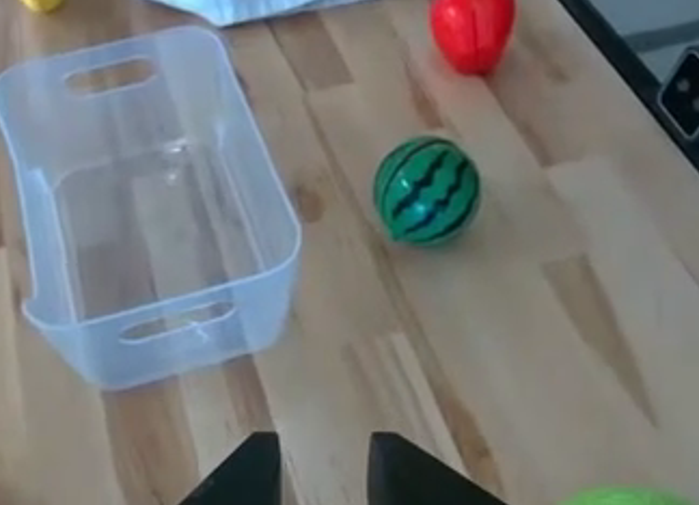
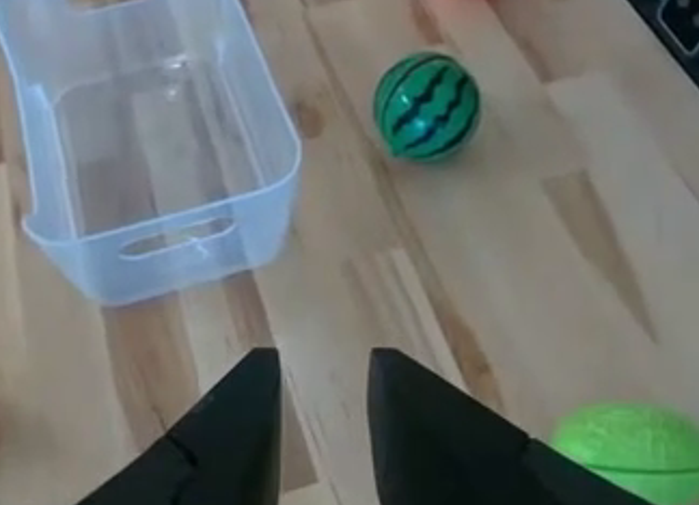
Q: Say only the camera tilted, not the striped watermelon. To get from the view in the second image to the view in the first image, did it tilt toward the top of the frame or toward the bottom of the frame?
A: toward the top of the frame
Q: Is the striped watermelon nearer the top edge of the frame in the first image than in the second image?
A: no
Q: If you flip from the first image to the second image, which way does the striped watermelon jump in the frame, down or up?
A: up
